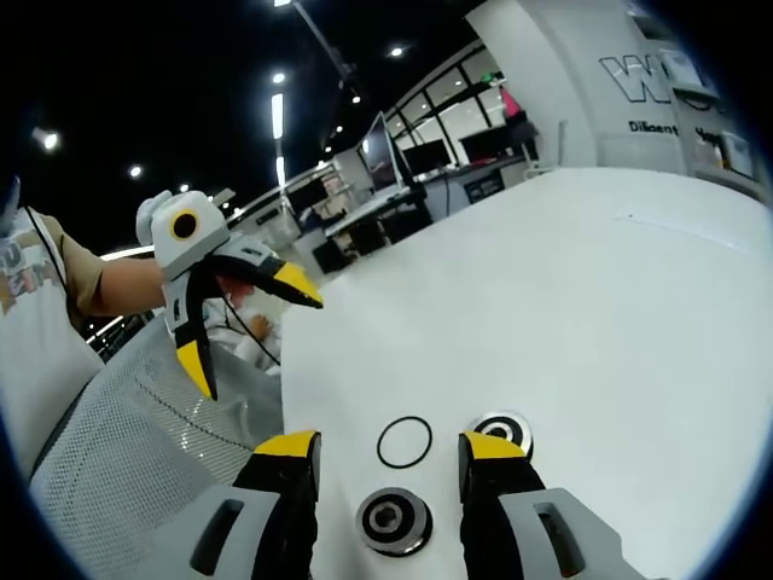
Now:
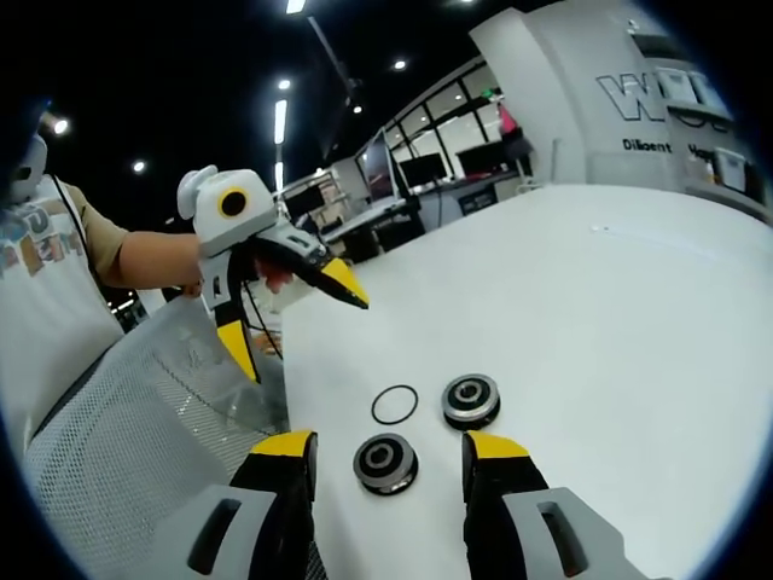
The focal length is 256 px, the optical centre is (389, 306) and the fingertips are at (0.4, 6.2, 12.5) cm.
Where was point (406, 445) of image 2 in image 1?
[417, 503]
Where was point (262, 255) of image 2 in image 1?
[222, 271]
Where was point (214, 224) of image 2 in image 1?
[170, 247]
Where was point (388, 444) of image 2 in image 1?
[395, 502]
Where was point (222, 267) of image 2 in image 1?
[182, 289]
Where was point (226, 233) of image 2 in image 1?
[183, 255]
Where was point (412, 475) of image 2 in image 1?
[426, 536]
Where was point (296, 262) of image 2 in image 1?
[252, 273]
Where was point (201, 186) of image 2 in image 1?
[155, 213]
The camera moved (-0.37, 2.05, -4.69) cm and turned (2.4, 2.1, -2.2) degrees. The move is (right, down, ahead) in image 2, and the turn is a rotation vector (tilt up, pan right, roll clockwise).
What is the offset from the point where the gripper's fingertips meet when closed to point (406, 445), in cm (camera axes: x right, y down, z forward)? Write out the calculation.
Match in image 1: (417, 503)
Lens distortion: too large to triangulate
Depth ~ 14.9 cm
Right of the camera ~ 1.1 cm
Down from the camera ~ 9.1 cm
Offset = (right, down, depth) - fingertips = (1.1, 9.1, 14.9) - (0.4, 6.2, 12.5) = (0.7, 2.9, 2.4) cm
Between the fingers? no
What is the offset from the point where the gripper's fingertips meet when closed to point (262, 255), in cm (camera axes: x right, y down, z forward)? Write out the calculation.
Match in image 1: (222, 271)
Lens distortion: too large to triangulate
Depth ~ 22.2 cm
Right of the camera ~ -12.3 cm
Down from the camera ~ -4.9 cm
Offset = (right, down, depth) - fingertips = (-12.3, -4.9, 22.2) - (0.4, 6.2, 12.5) = (-12.7, -11.1, 9.7) cm
Between the fingers? no
